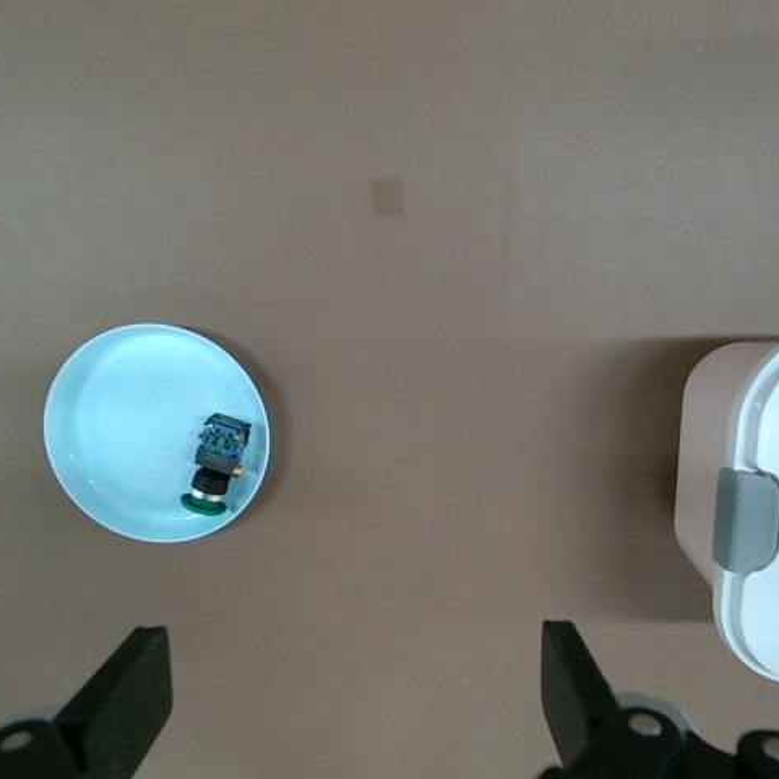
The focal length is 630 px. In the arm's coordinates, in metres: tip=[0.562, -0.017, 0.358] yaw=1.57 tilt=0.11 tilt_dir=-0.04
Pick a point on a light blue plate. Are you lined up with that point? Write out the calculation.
Light blue plate: at (132, 396)
Where the gripper would land: (389, 383)
Offset right in the picture ≈ -0.215 m
Offset up in the picture ≈ -0.006 m
Picture right, in the arm's axes = (cos(yaw), sin(yaw)) = (cos(1.57), sin(1.57)) = (0.001, 1.000)
Picture up, in the arm's axes = (-sin(yaw), cos(yaw)) = (-1.000, 0.001)
Move = offset right × picture right + offset up × picture up = -0.215 × (0.001, 1.000) + (-0.006) × (-1.000, 0.001) = (0.006, -0.215) m
New position = tip + move = (0.562, -0.017) + (0.006, -0.215) = (0.568, -0.232) m
Distance to move = √(0.006² + (-0.215)²) = 0.215 m
Lined up (within 0.02 m)? 0.215 ≥ 0.02, so no
